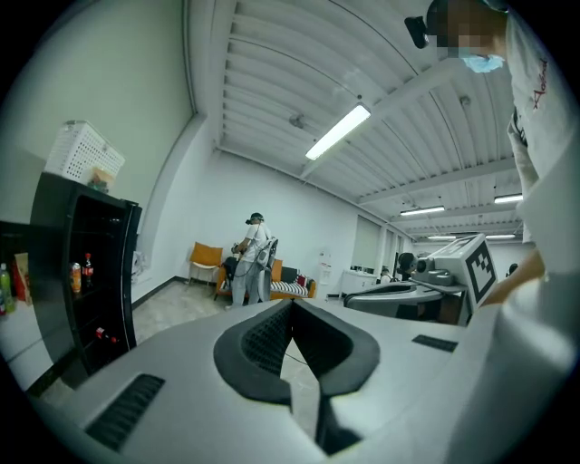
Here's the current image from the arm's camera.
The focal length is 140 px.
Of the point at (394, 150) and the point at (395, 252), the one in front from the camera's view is the point at (394, 150).
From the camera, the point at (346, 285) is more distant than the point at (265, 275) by 1.7 metres.
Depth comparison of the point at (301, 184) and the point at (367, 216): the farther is the point at (367, 216).
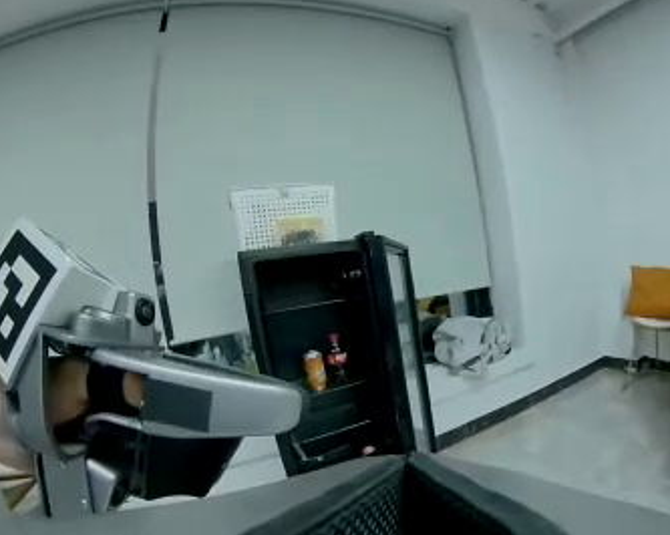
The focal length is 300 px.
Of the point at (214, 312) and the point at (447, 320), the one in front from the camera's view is the point at (214, 312).
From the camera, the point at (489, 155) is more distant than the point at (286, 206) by 0.6 metres.
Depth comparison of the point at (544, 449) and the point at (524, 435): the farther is the point at (524, 435).
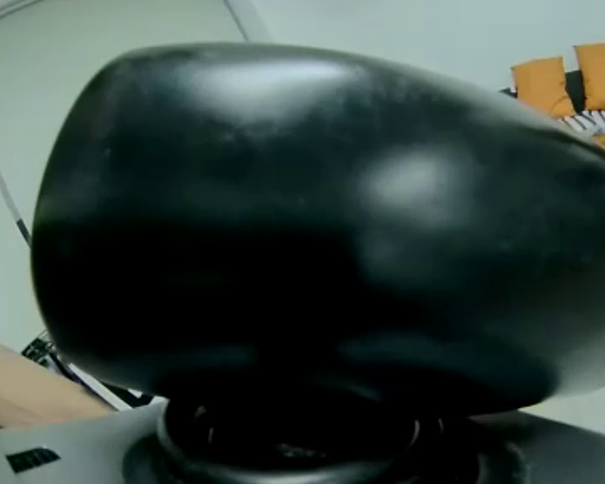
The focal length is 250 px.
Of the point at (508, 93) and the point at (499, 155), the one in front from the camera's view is the point at (499, 155).
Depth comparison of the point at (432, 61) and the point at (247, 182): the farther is the point at (432, 61).
